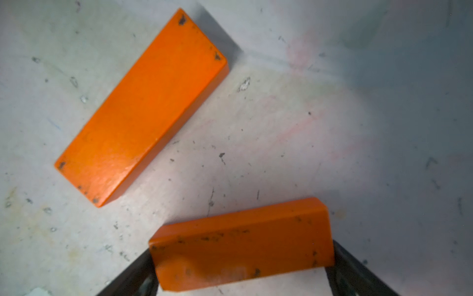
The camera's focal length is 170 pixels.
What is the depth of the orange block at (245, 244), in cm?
8.0
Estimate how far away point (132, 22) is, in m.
0.09
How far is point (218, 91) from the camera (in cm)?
8.9
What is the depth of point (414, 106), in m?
0.09
